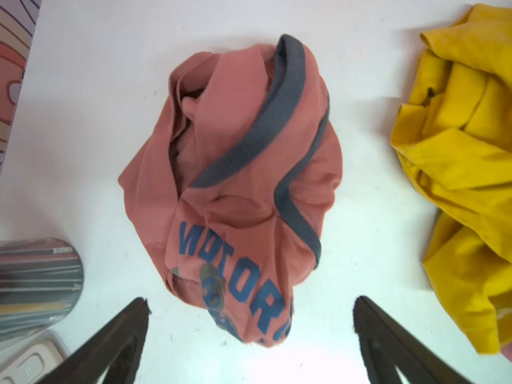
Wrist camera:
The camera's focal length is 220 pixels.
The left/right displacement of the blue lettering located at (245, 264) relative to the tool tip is 0.1cm to the left.
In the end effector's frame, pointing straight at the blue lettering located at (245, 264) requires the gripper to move down.
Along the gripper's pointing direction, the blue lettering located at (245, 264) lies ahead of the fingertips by 5.1cm.
